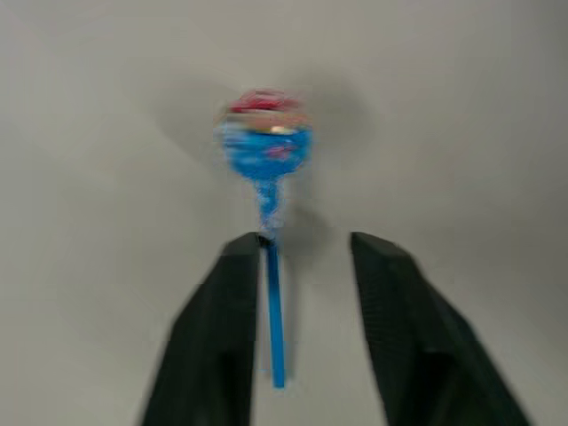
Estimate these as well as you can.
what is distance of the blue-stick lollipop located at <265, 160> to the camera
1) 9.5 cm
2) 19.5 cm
1)
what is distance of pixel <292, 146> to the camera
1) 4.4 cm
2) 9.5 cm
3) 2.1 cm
2)
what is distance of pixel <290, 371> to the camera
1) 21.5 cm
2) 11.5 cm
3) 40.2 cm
2)
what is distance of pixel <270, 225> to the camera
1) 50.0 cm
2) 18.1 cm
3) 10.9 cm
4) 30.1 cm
3)
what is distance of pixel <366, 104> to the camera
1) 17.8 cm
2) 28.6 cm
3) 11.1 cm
3)
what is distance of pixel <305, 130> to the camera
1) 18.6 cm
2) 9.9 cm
2)
